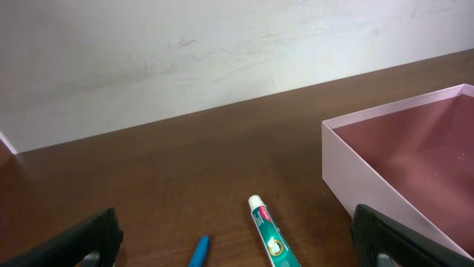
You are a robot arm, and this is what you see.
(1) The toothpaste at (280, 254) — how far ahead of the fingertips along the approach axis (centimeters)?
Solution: The toothpaste at (280, 254) is 8.8 cm ahead.
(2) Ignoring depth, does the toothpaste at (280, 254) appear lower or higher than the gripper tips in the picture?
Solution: The toothpaste at (280, 254) is lower in the picture.
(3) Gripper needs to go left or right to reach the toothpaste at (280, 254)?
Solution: My answer: right.
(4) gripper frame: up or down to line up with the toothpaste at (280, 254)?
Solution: Move down.
